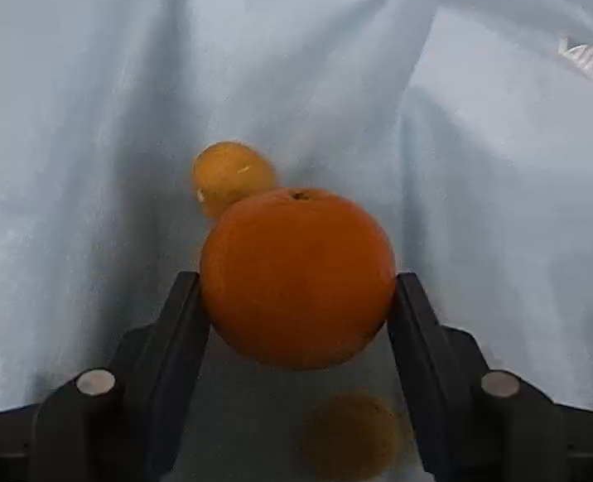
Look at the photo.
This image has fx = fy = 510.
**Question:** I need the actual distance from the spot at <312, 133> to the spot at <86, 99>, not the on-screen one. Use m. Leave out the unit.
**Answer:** 0.08

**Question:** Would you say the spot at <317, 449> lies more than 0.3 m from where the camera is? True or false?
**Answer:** False.

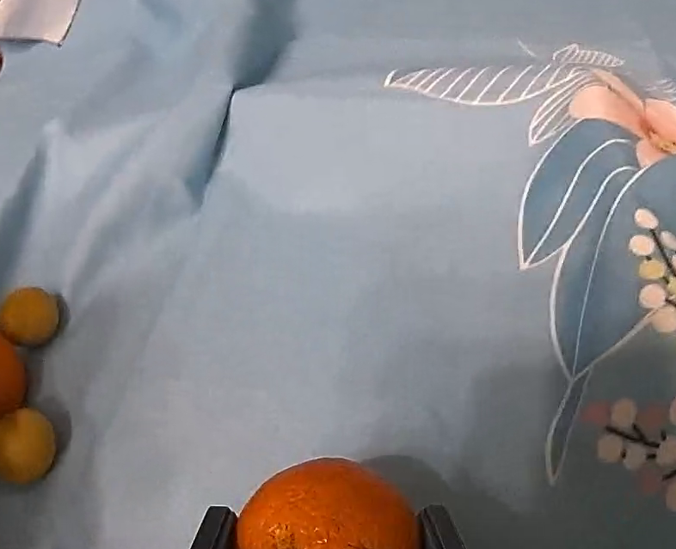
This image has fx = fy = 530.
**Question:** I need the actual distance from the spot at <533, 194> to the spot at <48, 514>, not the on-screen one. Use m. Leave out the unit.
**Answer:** 0.21

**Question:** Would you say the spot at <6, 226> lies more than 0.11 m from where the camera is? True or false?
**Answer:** True.

